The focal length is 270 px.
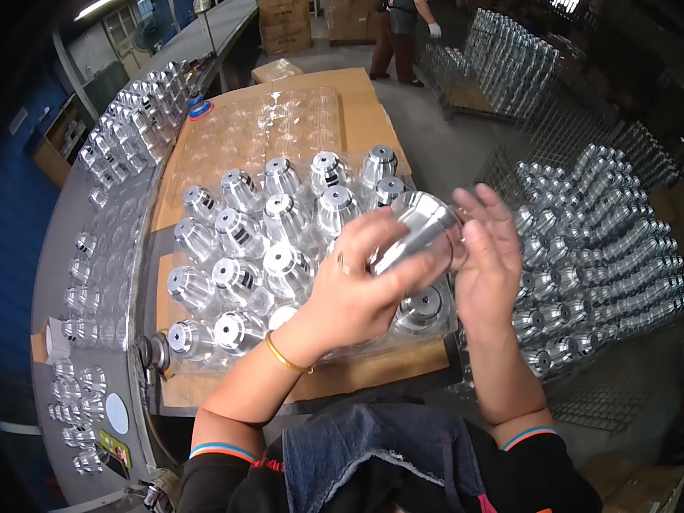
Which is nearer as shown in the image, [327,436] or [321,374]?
[327,436]

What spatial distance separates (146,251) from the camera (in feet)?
2.17

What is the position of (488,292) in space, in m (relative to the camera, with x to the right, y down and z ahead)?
(0.122, 0.029, 0.195)

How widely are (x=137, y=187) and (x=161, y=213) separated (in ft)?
0.75

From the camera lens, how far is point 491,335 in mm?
210

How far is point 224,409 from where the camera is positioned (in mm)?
251

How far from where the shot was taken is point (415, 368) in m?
0.49

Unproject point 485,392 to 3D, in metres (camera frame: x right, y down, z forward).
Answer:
(0.167, 0.162, 0.250)

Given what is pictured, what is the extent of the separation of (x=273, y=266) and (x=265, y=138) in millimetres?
543

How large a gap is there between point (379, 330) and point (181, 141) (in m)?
1.04

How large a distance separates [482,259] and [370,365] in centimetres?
38.4

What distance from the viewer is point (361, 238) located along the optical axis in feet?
0.61

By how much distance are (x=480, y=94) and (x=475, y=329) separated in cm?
296.4

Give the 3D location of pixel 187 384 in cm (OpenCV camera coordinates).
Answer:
(-37.8, 28.8, 49.4)

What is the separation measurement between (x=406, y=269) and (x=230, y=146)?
818 millimetres

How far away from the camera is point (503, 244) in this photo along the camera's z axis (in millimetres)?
209

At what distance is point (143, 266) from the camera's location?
0.64 m

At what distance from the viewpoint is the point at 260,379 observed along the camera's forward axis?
249 millimetres

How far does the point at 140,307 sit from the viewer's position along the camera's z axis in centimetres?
58.9
